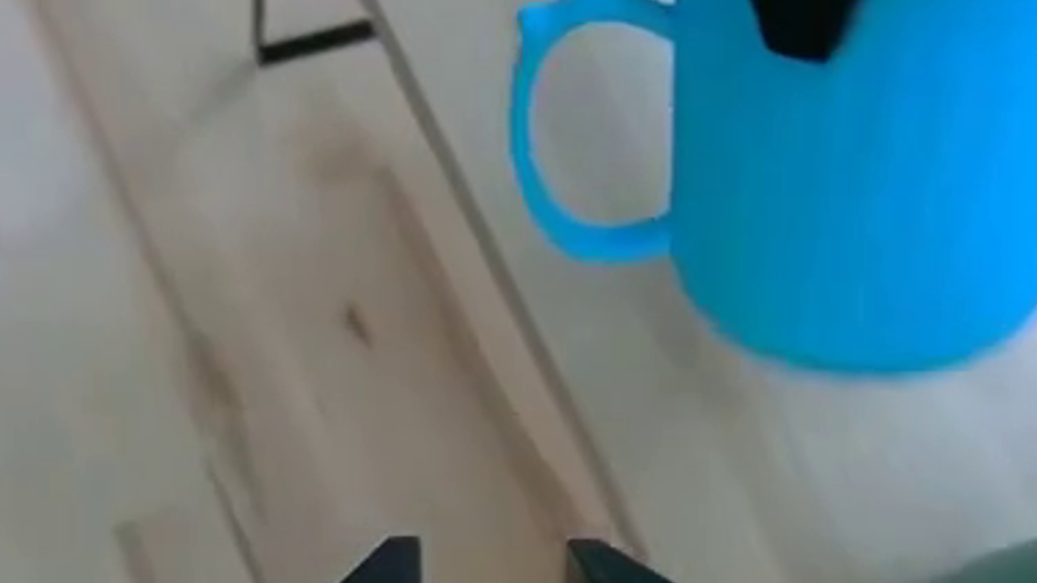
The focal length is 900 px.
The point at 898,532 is 149 millimeters above the table.
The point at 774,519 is 148 millimeters above the table.
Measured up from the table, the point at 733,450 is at 148 millimeters.
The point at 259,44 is 0 millimeters above the table.
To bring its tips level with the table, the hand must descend 265 millimeters.
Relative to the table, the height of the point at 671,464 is 148 millimeters.
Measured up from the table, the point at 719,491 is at 148 millimeters.
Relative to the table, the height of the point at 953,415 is 149 millimeters.
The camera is 372 millimeters above the table.
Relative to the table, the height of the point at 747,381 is 148 millimeters.
